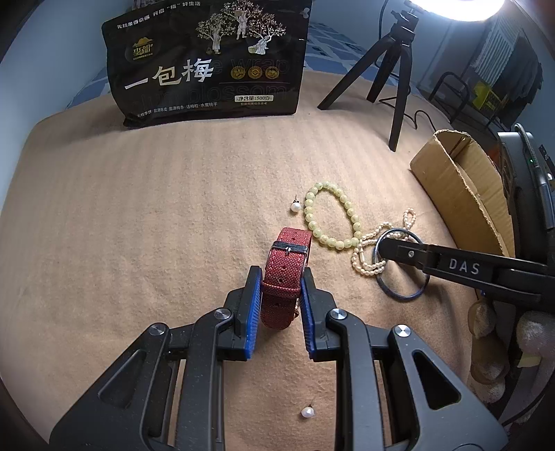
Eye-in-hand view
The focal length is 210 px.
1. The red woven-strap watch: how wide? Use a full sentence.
Measured across, the red woven-strap watch comes to 0.7 inches.
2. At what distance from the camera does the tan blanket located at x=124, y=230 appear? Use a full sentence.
The range from the camera to the tan blanket is 6.0 inches.
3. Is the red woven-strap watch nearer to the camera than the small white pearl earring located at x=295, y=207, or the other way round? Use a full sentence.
In the comparison between the small white pearl earring located at x=295, y=207 and the red woven-strap watch, the closer to the camera is the red woven-strap watch.
